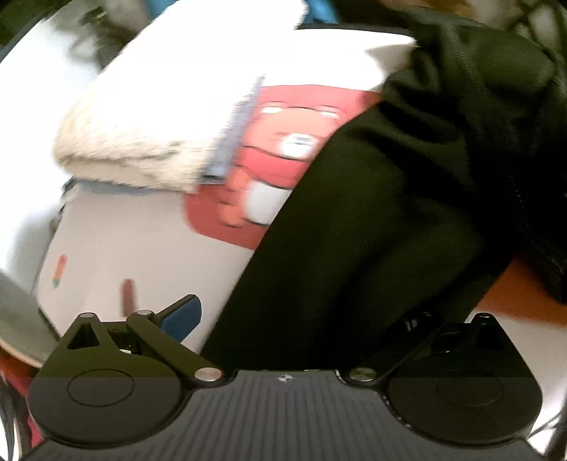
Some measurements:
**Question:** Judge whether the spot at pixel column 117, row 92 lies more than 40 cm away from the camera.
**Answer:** Nope.

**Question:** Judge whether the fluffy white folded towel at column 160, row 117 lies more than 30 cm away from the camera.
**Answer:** Nope.

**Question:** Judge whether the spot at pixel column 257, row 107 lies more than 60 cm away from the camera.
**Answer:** Nope.

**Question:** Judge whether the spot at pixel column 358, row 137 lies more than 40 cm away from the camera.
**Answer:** Nope.

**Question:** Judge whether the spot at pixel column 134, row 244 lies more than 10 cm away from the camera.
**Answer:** Yep.

